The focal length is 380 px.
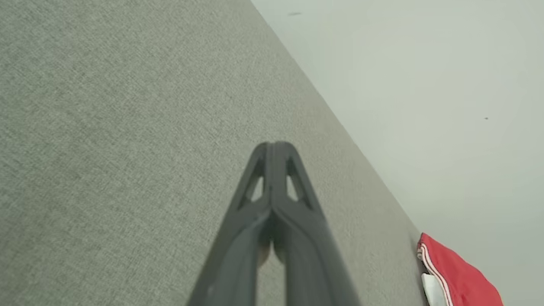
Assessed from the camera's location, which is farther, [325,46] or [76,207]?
[325,46]

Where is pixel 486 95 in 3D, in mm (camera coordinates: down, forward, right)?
(-103, 648, 382)

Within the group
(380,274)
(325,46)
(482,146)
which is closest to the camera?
(380,274)

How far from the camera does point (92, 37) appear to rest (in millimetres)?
210

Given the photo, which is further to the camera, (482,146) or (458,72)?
(482,146)

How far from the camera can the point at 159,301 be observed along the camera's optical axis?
199 mm

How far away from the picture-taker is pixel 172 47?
0.27 m

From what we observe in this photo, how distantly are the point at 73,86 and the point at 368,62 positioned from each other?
52.6 centimetres

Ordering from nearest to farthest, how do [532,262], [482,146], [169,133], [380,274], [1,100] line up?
1. [1,100]
2. [169,133]
3. [380,274]
4. [482,146]
5. [532,262]

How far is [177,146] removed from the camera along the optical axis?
23.8 cm

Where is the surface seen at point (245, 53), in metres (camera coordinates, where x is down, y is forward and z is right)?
(-0.099, 0.357, -0.026)

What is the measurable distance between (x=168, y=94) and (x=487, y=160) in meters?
0.72

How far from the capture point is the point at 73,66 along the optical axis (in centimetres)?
19.5

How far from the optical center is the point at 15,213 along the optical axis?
0.16m

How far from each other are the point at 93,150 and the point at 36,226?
46 millimetres

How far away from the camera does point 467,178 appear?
2.609ft

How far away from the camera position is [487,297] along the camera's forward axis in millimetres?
572

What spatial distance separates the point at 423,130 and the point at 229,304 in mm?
721

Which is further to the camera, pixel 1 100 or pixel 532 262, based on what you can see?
pixel 532 262

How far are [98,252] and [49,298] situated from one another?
0.03 m

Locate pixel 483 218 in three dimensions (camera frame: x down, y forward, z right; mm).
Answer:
(152, 877, 492)

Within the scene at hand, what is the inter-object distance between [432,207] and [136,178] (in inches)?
31.57

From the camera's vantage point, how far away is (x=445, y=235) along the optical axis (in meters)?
0.93
